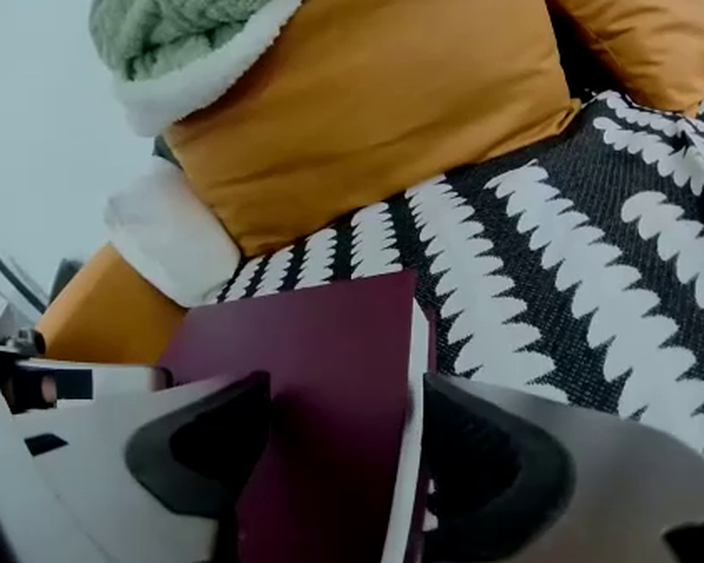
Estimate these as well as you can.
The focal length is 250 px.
What's the z-distance of the book seen at [305, 355] from the camera? -> Close to 112 millimeters.
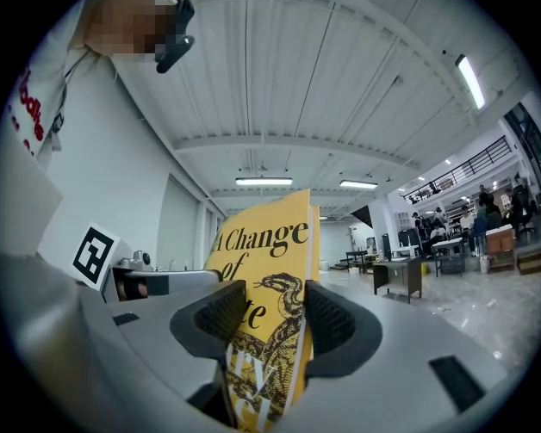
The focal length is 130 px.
What's the z-distance of pixel [241, 151] from the camera? -> Close to 2213 millimeters.
